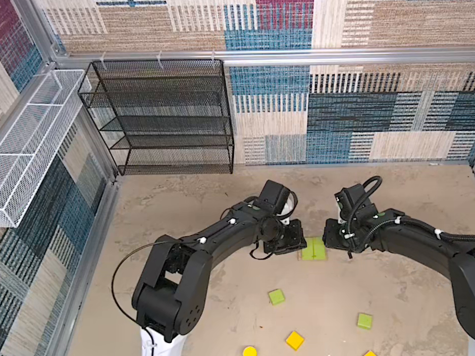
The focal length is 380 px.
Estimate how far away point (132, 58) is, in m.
0.94
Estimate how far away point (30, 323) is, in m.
0.86
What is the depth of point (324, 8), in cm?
88.5
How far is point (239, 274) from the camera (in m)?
0.99
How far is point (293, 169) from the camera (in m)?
1.23
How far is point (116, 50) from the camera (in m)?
0.95
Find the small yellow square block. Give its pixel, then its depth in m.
(295, 340), 0.874 m
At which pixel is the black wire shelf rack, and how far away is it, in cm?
(154, 118), 112.6 cm
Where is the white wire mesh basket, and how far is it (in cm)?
(9, 173), 75.3 cm
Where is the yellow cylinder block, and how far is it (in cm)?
(251, 355), 83.9 cm
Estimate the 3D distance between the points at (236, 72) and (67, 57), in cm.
41.1
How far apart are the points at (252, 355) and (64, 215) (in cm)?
61.5
